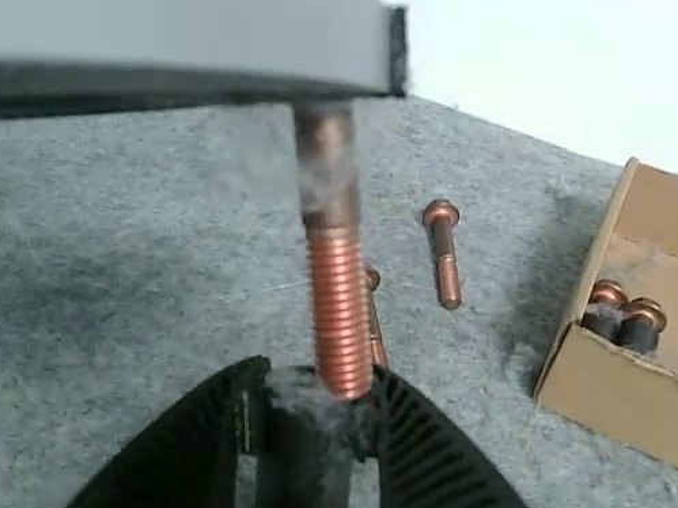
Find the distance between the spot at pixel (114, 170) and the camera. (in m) 0.362
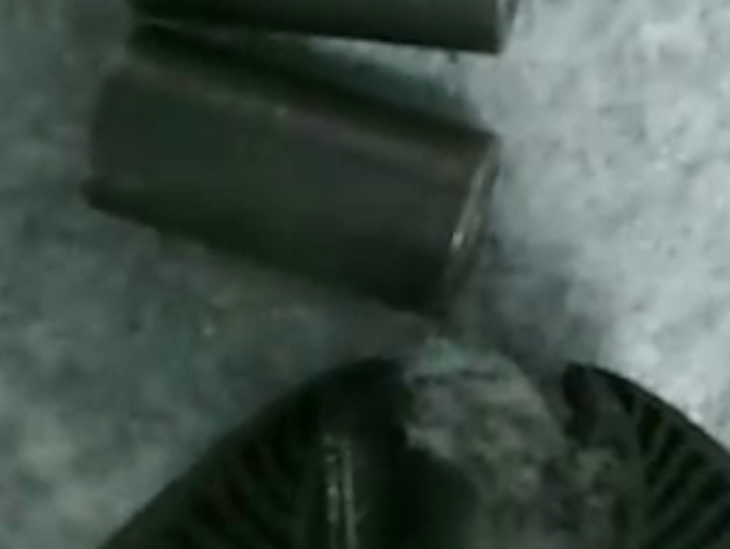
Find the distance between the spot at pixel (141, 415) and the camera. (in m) 0.124
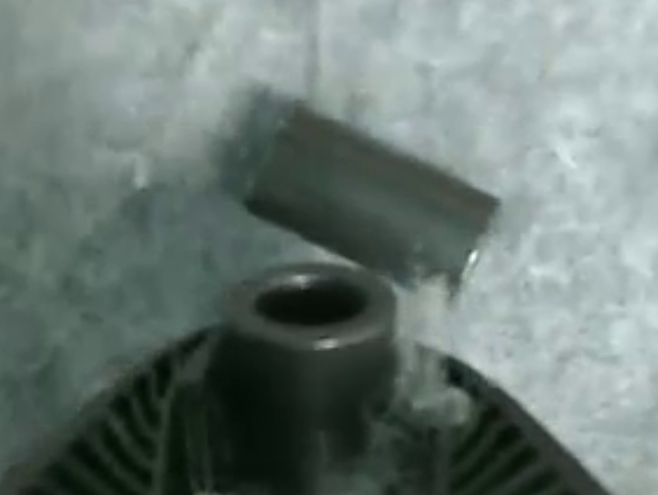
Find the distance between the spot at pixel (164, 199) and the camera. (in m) 0.159
